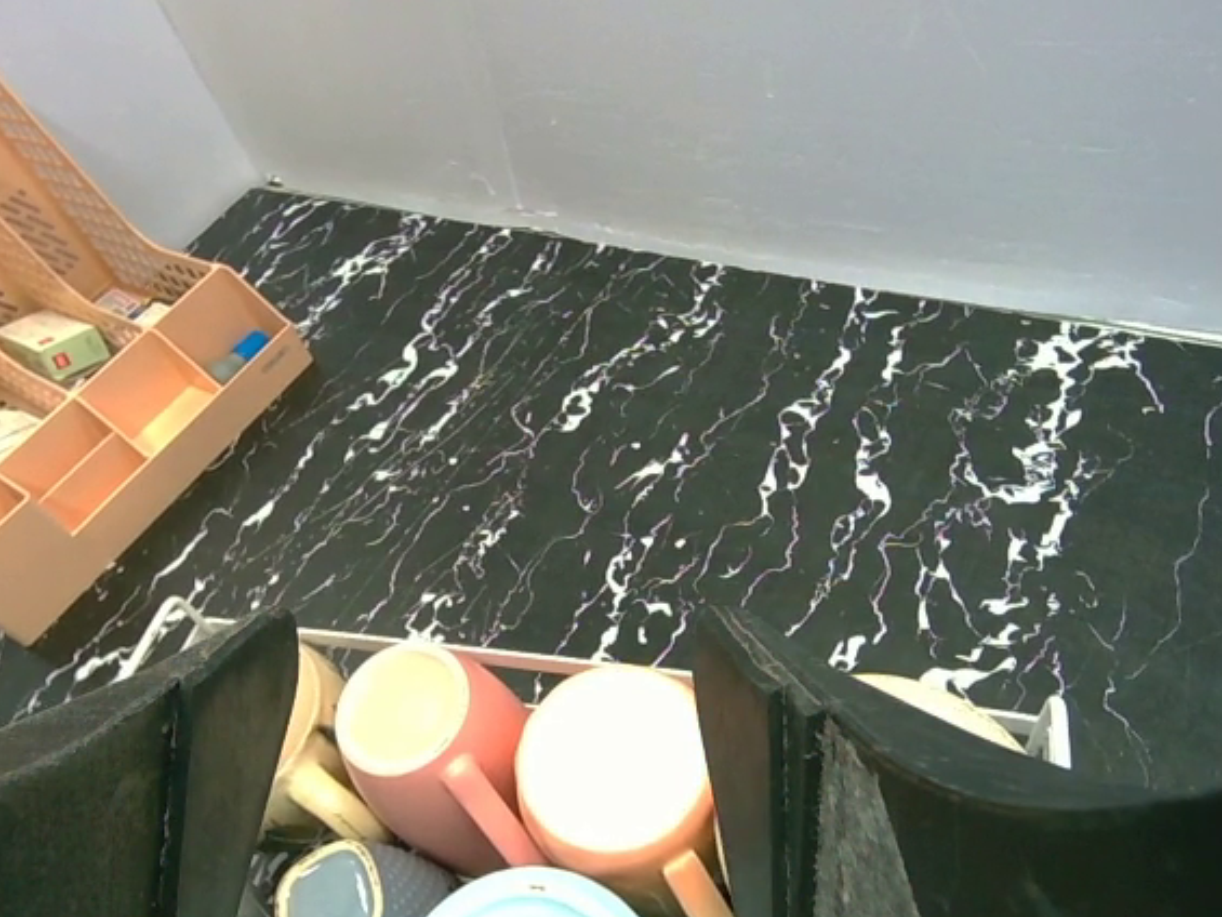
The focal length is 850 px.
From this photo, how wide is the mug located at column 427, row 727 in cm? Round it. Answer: 6
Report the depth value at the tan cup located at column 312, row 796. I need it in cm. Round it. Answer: 37
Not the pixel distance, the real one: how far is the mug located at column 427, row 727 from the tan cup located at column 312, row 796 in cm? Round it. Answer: 8
